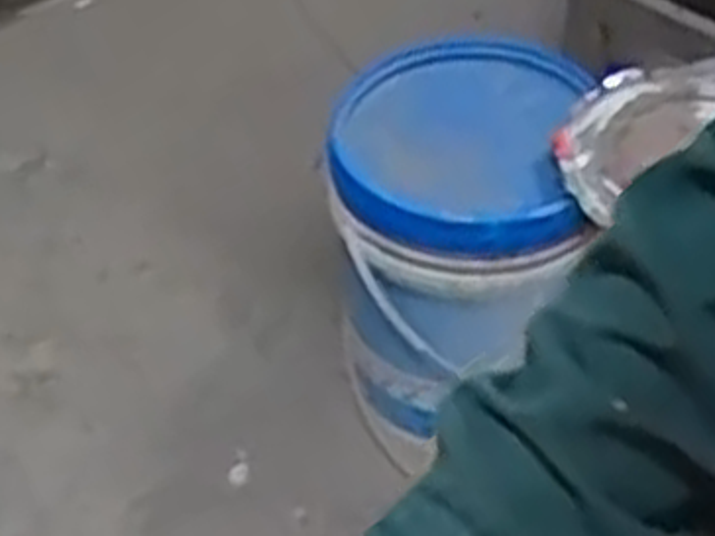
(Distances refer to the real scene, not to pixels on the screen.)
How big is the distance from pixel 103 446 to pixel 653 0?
0.912m

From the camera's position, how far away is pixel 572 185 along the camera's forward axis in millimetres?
1409

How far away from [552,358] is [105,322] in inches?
56.84

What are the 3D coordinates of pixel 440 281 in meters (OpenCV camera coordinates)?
(0.083, 0.014, 1.475)

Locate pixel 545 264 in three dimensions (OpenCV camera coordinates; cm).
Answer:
(18.3, -0.4, 144.0)

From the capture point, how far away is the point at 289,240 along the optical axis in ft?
6.348

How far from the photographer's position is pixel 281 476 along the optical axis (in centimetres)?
164.9

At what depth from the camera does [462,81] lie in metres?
1.581

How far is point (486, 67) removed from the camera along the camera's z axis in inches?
62.31

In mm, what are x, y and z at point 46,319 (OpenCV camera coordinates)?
(-377, 62, 1843)

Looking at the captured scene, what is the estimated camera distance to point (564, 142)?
1.439 meters

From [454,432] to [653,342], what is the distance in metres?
0.069

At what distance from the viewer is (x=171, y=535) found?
1.580 metres

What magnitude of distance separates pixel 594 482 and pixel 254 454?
1246 millimetres

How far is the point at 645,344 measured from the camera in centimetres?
45.2

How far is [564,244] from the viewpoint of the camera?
4.684 feet

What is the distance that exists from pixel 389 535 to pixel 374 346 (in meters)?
1.128
